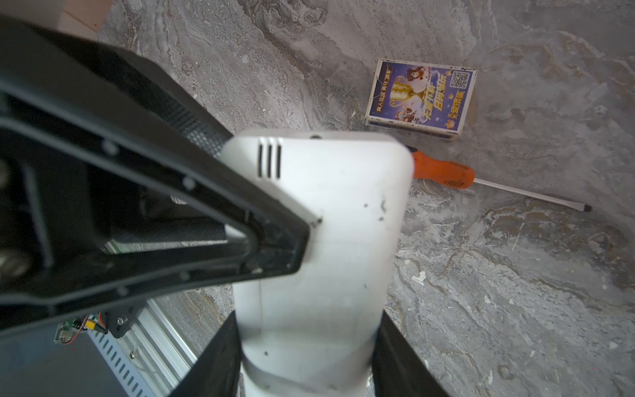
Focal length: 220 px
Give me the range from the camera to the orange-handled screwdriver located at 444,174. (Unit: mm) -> around 207 mm
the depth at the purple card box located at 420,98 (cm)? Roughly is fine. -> around 22 cm
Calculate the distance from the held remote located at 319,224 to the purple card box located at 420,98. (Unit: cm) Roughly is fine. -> around 21 cm
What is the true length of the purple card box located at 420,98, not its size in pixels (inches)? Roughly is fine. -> around 4 in
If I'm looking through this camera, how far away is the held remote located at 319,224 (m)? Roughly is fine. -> around 0.06 m
